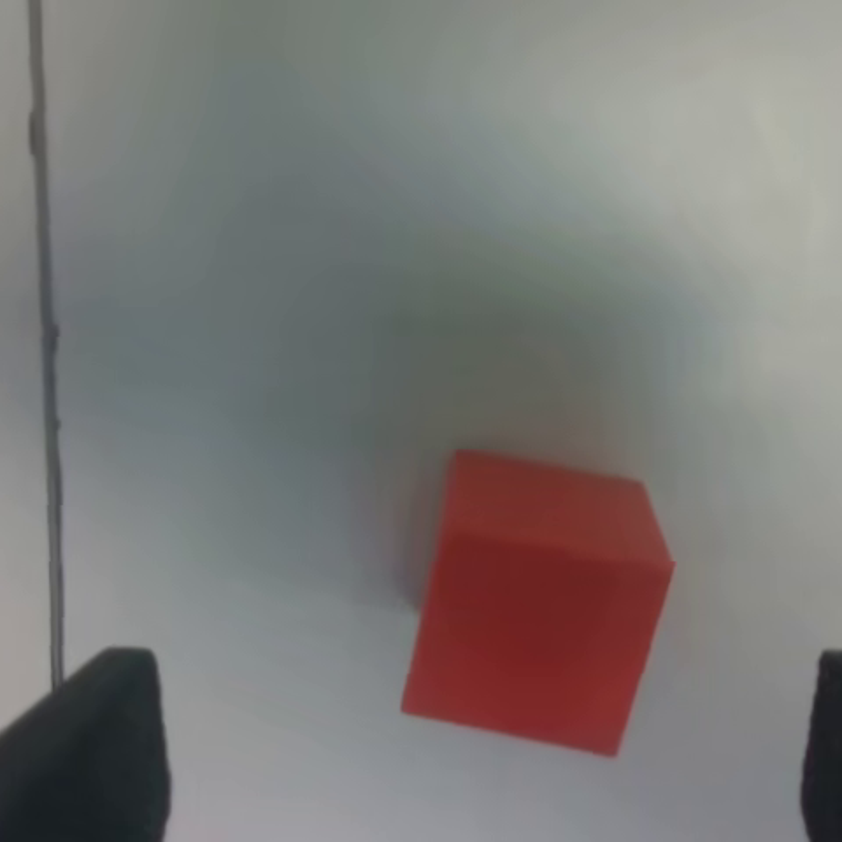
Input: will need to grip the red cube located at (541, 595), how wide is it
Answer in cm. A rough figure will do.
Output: 4 centimeters
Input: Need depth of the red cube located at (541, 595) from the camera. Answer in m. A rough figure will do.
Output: 0.18 meters
